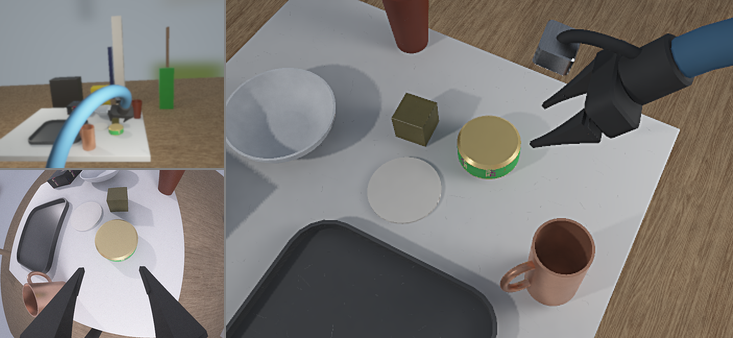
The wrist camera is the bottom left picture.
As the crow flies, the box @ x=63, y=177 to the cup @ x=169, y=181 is 392 mm.
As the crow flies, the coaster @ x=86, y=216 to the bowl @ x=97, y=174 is 226 mm.
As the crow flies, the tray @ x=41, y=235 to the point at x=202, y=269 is 1306 mm.
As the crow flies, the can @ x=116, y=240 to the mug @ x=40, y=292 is 169 mm.
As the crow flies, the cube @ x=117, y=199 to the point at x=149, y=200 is 105 mm.
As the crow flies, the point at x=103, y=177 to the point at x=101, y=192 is 51 mm.
